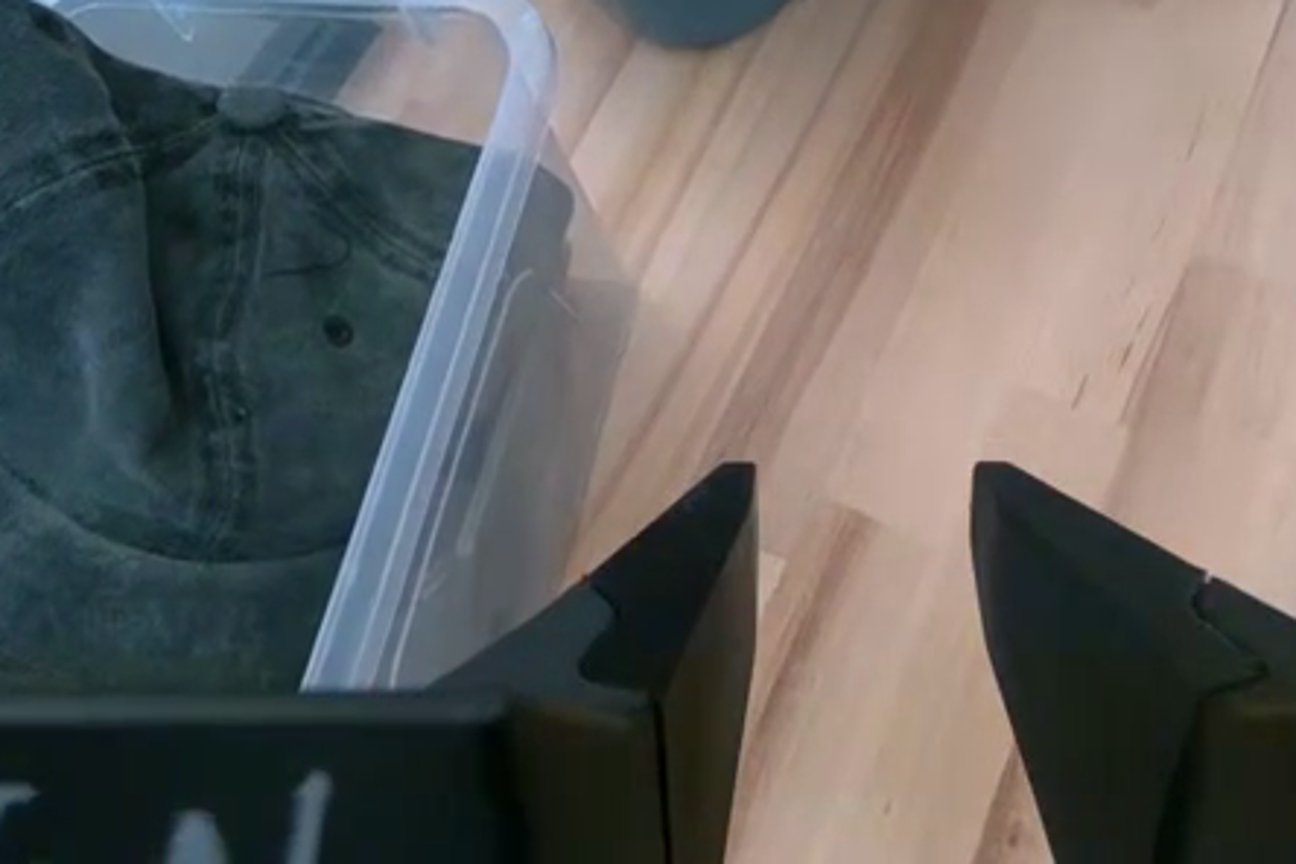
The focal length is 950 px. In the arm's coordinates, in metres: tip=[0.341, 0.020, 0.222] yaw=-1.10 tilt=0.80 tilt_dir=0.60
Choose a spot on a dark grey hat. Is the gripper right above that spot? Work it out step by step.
Dark grey hat: pixel (109, 310)
Where the gripper would land: (914, 695)
Gap right in the picture ≈ -0.179 m
Gap up in the picture ≈ 0.073 m
Picture right, in the arm's axes = (cos(yaw), sin(yaw)) = (cos(-1.10), sin(-1.10)) = (0.454, -0.891)
Picture up, in the arm's axes = (-sin(yaw), cos(yaw)) = (0.891, 0.454)
Move = gap right × picture right + gap up × picture up = -0.179 × (0.454, -0.891) + 0.073 × (0.891, 0.454) = (-0.016, 0.193) m
New position = tip + move = (0.341, 0.020) + (-0.016, 0.193) = (0.325, 0.213) m
Distance to move = √((-0.016)² + 0.193²) = 0.194 m
Lined up (within 0.02 m)? 0.194 ≥ 0.02, so no
